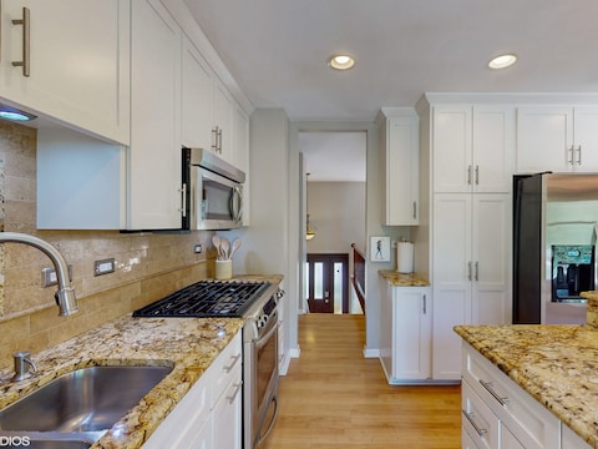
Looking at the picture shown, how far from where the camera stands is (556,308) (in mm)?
2025

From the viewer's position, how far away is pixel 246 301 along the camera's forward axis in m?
1.82

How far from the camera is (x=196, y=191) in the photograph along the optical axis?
164cm

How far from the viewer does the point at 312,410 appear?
2268 millimetres

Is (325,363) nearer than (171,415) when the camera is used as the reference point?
No

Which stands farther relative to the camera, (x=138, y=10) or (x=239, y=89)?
(x=239, y=89)

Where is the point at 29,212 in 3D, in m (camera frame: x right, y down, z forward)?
(-0.96, -0.04, 1.21)

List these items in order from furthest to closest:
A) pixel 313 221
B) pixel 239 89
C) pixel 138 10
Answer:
1. pixel 313 221
2. pixel 239 89
3. pixel 138 10

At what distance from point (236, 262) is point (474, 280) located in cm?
213

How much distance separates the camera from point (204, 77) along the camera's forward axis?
1.97 m

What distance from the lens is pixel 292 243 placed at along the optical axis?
304 cm

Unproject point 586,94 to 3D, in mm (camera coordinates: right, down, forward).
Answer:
(2338, -1059, 2251)

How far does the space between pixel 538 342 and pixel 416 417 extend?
1403mm

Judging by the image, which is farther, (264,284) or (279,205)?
(279,205)

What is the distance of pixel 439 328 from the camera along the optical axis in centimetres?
247

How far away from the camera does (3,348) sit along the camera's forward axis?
109cm

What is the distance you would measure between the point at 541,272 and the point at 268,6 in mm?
2459

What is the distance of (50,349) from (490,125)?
3087 mm

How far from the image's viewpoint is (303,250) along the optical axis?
4.44 metres

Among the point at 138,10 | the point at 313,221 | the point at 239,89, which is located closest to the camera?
the point at 138,10

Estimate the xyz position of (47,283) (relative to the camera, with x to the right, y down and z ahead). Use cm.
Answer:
(-93, 22, 125)

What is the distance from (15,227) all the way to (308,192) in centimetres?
727

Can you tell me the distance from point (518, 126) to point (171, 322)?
9.53 feet
